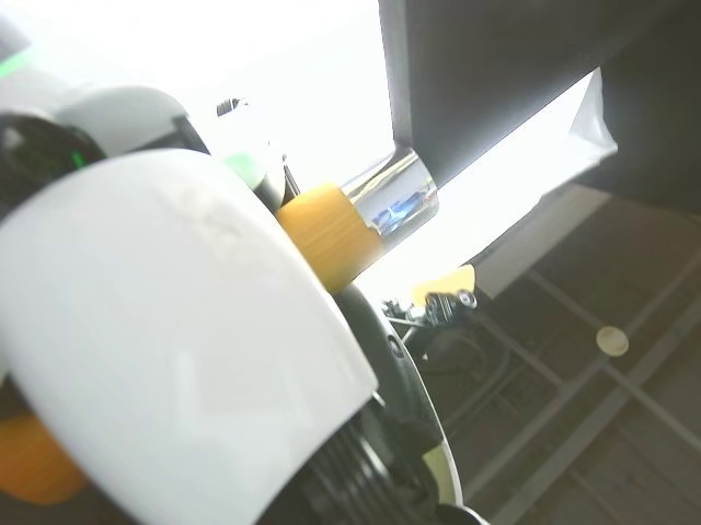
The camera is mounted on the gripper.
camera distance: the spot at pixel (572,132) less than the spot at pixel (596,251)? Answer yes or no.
yes
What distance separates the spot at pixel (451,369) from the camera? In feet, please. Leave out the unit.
7.6
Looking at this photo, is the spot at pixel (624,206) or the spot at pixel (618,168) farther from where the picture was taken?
spot at pixel (624,206)
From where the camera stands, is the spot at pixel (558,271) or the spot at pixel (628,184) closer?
spot at pixel (628,184)
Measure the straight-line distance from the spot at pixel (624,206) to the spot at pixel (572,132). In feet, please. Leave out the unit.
8.2
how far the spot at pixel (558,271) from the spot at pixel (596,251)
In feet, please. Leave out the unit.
1.1
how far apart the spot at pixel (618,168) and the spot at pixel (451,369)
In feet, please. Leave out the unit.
5.5
